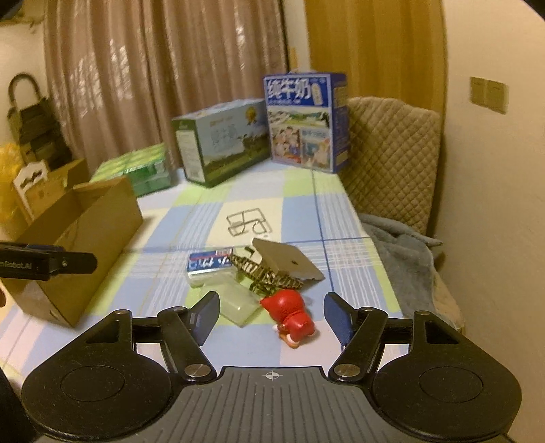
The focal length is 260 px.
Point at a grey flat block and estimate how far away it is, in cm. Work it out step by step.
Pixel: (290, 261)
Opposite edges: (257, 251), (318, 269)
Size in pixels = sqrt((318 - 257)^2 + (269 - 251)^2) = 64 px
Real size: about 9.9 cm
Distance from the camera = focal length * real size / size in pixels = 260 * 9.9 / 64 = 40.2 cm
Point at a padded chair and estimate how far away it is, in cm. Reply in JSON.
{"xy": [388, 153], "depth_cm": 74.0}
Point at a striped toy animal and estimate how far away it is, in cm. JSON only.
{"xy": [266, 274], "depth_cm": 36.0}
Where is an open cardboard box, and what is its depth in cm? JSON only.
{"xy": [85, 239], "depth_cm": 37.6}
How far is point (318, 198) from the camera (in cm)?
58.2
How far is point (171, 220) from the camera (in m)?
0.57
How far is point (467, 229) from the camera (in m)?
0.68
